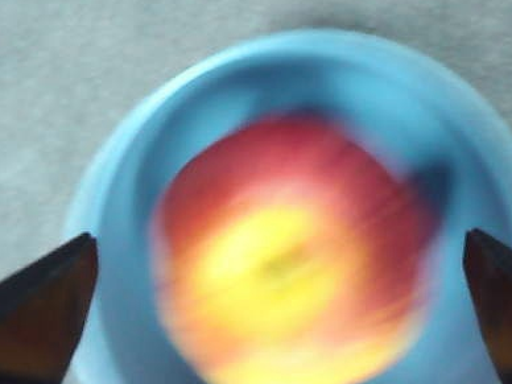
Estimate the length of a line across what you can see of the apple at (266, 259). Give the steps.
Real size ≈ 7.2 cm
Edge pixels: (153, 259), (424, 259)
Size in pixels = 424 - 153 = 271 px
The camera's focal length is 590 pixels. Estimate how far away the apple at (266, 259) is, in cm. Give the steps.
Distance from the camera = focal length · real size / size in pixels = 590 · 7.2 / 271 = 15.7 cm
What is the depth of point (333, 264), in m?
0.15
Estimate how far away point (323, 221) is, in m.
0.15
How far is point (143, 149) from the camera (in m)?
0.17
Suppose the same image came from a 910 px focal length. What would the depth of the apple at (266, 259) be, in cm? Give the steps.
Distance from the camera = focal length · real size / size in pixels = 910 · 7.2 / 271 = 24.2 cm
